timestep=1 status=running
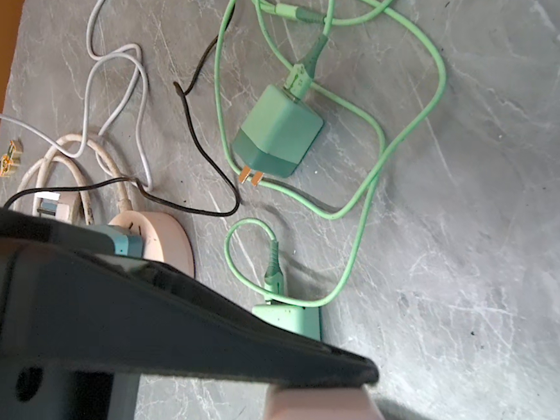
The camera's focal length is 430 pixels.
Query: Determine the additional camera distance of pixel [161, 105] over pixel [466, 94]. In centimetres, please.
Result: 17.5 cm
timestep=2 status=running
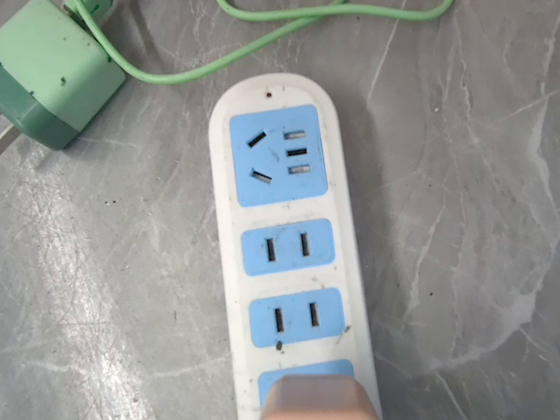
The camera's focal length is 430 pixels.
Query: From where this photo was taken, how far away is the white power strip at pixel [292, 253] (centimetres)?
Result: 16.0 cm
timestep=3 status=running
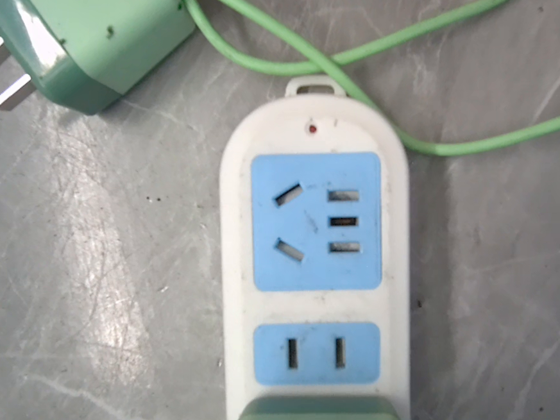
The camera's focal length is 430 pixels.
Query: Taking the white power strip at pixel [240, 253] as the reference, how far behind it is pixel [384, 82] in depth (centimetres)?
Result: 2.3 cm
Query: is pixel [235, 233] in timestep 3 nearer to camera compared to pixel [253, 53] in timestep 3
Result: yes
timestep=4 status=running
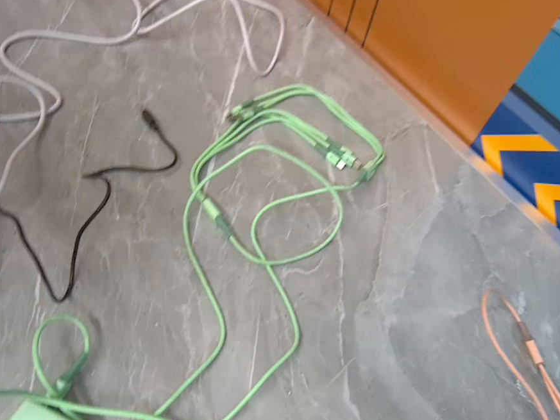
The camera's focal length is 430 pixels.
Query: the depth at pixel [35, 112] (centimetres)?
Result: 44.3 cm
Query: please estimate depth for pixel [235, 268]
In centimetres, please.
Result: 38.2 cm
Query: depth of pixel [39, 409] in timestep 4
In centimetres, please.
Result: 28.4 cm
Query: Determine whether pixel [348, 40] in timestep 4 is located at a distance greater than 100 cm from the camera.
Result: no
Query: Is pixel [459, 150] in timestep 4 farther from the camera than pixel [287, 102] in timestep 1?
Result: yes
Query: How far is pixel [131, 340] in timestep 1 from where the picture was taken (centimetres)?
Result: 9.3 cm
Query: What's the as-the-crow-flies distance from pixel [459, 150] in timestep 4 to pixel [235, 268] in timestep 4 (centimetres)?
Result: 30.5 cm
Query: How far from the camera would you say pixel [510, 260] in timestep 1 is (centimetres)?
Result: 20.6 cm
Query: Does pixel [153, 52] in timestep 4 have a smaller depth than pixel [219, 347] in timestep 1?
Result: no
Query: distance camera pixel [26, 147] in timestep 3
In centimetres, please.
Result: 15.3 cm
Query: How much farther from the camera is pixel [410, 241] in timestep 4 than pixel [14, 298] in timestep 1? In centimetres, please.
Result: 33.4 cm
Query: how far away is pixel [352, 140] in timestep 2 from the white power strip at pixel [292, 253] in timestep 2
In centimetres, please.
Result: 6.3 cm
